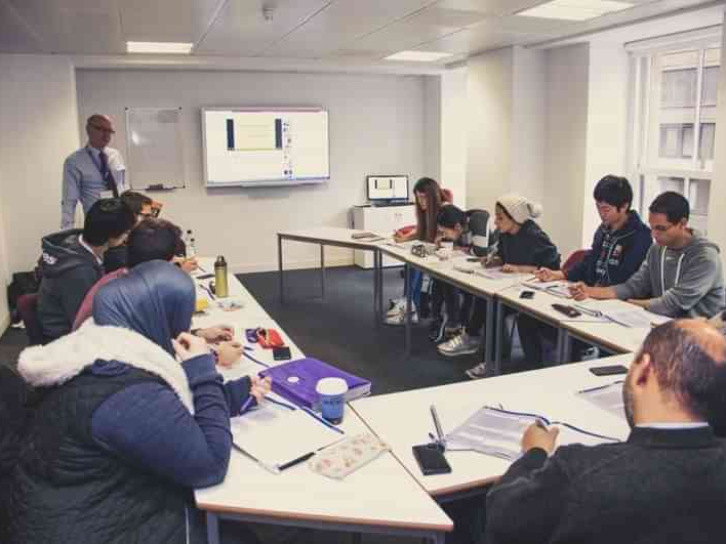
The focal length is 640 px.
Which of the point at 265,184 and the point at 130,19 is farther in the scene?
the point at 265,184

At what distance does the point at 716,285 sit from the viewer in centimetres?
315

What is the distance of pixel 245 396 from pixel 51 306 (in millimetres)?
1182

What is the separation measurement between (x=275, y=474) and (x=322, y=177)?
20.6 ft

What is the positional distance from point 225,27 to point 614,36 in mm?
3213

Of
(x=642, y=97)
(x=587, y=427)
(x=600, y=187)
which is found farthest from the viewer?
(x=642, y=97)

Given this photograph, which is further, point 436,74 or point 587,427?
point 436,74

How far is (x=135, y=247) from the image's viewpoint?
231cm

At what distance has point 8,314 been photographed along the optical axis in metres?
5.69

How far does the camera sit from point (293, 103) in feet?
24.7

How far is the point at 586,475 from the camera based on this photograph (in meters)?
1.16

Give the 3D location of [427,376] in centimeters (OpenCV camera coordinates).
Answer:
(44, 71, 439)

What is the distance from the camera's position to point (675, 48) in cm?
534

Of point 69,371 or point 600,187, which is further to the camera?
point 600,187

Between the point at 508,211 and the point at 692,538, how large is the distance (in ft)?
10.8

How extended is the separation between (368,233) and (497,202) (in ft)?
6.17

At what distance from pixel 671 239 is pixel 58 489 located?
2871 mm

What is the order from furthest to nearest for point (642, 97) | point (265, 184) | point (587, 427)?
1. point (265, 184)
2. point (642, 97)
3. point (587, 427)

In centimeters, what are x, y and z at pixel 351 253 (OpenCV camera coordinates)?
(-15, -24, 824)

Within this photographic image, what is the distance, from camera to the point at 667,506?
110cm

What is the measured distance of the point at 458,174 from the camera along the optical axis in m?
8.10

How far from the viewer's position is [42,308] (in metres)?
2.75

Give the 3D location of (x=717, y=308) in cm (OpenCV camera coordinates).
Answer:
(177, 18, 319)
